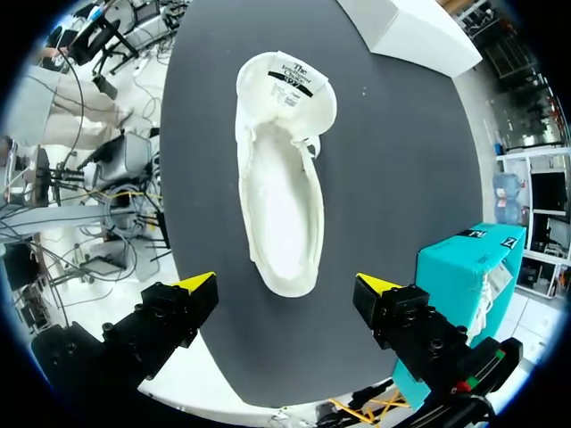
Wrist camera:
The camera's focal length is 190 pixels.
Q1. How much distance separates the camera from the shoe at (281, 197)? Tell me briefly.
A1. Roughly 25.2 cm from the viewpoint.

Q2. Along the viewing direction, how far away is point (393, 108)? Tell me briefly.
A2. Around 26.2 cm.

Q3. what depth is point (338, 283) at
Tell me briefly.
A3. Approximately 27.0 cm.

Q4. Point (427, 159) and point (143, 216): how much farther off is the second one? Tell me briefly.
A4. 54.4 cm more distance.

Q5. Point (245, 131) and point (134, 263): which is further from the camera? Answer in a sentence.
A5. Point (134, 263) is further away.

